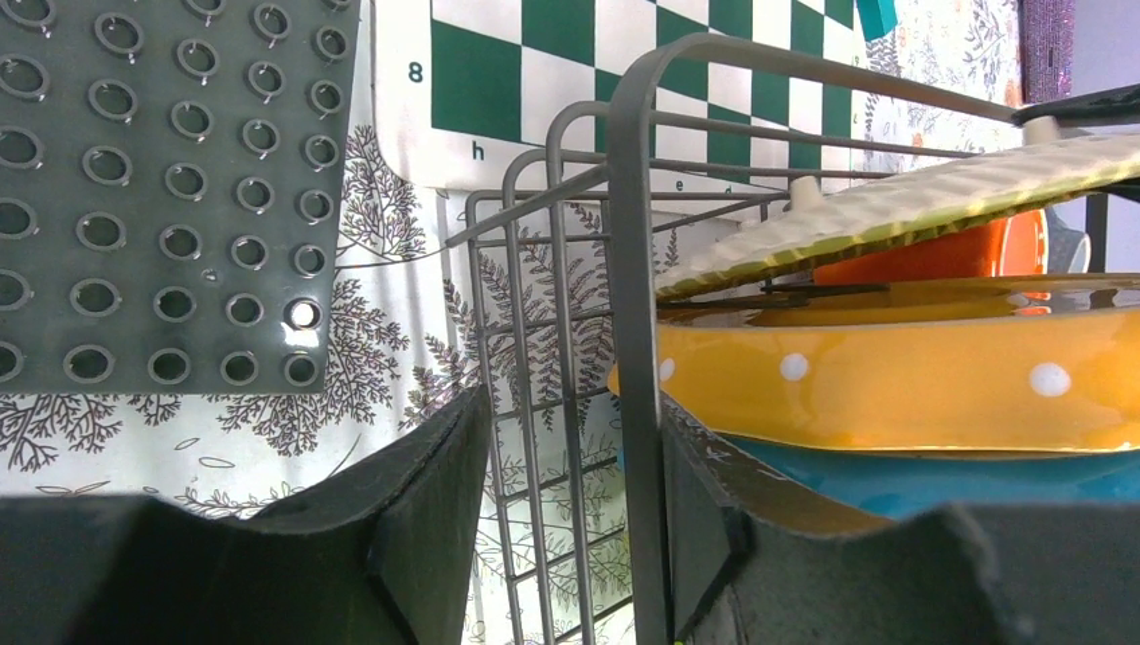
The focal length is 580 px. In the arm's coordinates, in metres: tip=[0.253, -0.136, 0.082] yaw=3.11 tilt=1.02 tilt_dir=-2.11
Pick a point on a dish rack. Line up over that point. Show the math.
Dish rack: at (615, 171)
Where the gripper would land: (438, 375)
Error right in the picture: about -0.013 m (measured in the arm's xy plane; from this camera angle, the point appears right of the landing spot)
Error up in the picture: about 0.052 m
Picture right, in the arm's axes = (cos(yaw), sin(yaw)) = (cos(3.11), sin(3.11)) = (-1.000, 0.032)
Picture up, in the arm's axes = (-sin(yaw), cos(yaw)) = (-0.032, -1.000)
Move = error right * picture right + error up * picture up = -0.013 * (-1.000, 0.032) + 0.052 * (-0.032, -1.000) = (0.011, -0.052) m
New position = tip + move = (0.253, -0.136) + (0.011, -0.052) = (0.264, -0.188) m
Length of the move = sqrt(0.011^2 + (-0.052)^2) = 0.053 m
Lined up before moving (within 0.02 m)? 0.053 >= 0.02, so no
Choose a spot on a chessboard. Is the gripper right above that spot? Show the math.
Chessboard: at (488, 63)
Where the gripper would land: (438, 375)
Error right in the picture: about 0.017 m
Error up in the picture: about 0.114 m
Picture right, in the arm's axes = (cos(yaw), sin(yaw)) = (cos(3.11), sin(3.11)) = (-1.000, 0.032)
Picture up, in the arm's axes = (-sin(yaw), cos(yaw)) = (-0.032, -1.000)
Move = error right * picture right + error up * picture up = 0.017 * (-1.000, 0.032) + 0.114 * (-0.032, -1.000) = (-0.021, -0.113) m
New position = tip + move = (0.253, -0.136) + (-0.021, -0.113) = (0.232, -0.249) m
Length of the move = sqrt((-0.021)^2 + (-0.113)^2) = 0.115 m
Lined up (within 0.02 m)? 0.115 >= 0.02, so no
